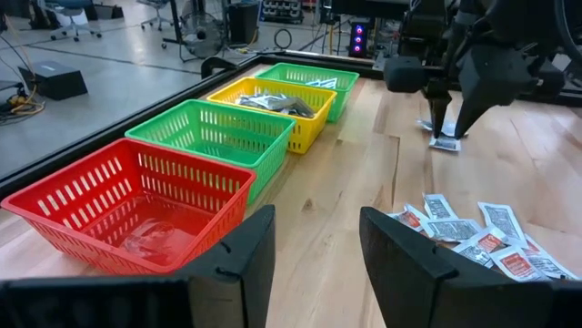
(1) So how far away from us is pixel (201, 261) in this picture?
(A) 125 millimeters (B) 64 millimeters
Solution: (B) 64 millimeters
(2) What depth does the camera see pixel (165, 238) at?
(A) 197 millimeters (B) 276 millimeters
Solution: (B) 276 millimeters
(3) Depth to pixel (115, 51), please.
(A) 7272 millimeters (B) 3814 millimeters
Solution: (B) 3814 millimeters
